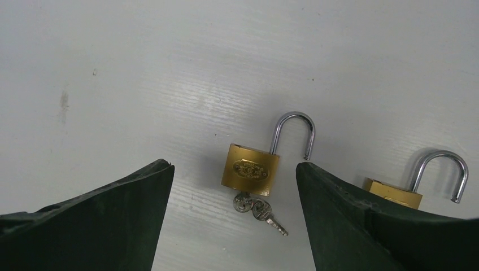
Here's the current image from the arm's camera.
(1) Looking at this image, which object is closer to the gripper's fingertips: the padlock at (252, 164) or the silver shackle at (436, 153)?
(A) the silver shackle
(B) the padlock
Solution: (B) the padlock
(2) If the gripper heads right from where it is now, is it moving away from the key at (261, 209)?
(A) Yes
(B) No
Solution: (B) No
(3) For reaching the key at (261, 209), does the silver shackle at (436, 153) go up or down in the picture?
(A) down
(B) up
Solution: (A) down
